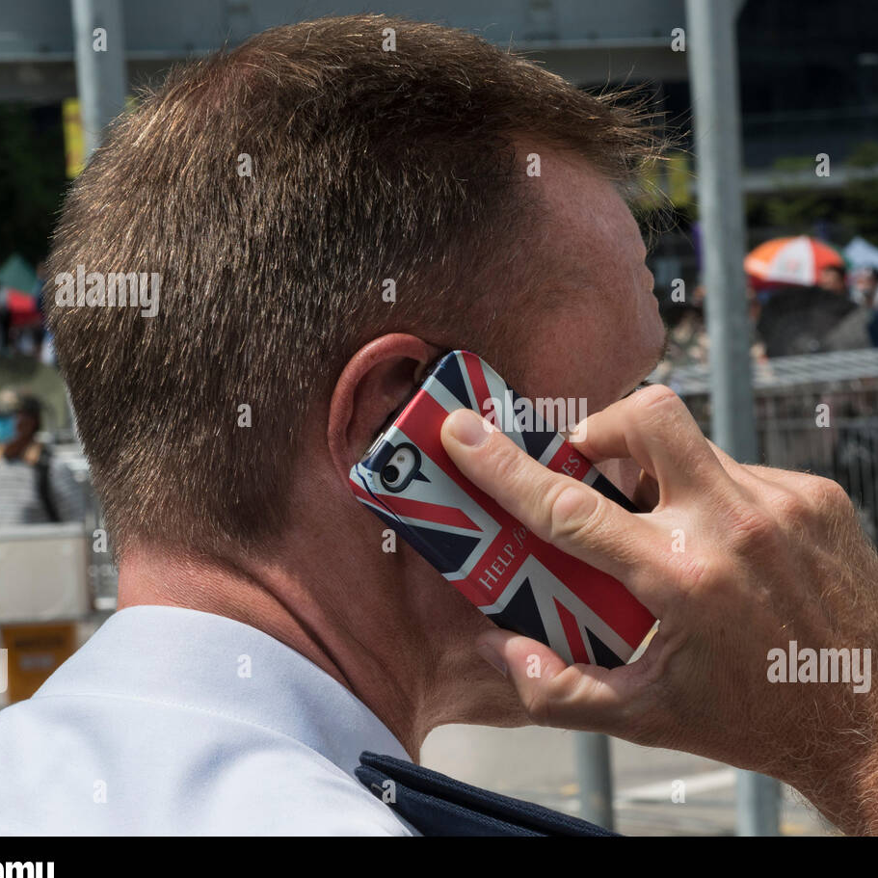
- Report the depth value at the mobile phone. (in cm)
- about 77 cm
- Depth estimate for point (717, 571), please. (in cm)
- about 75 cm
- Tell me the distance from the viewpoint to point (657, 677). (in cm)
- about 76 cm
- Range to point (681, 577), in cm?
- about 75 cm
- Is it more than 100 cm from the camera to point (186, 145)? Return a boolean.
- false
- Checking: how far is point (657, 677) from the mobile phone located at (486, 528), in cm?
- about 7 cm
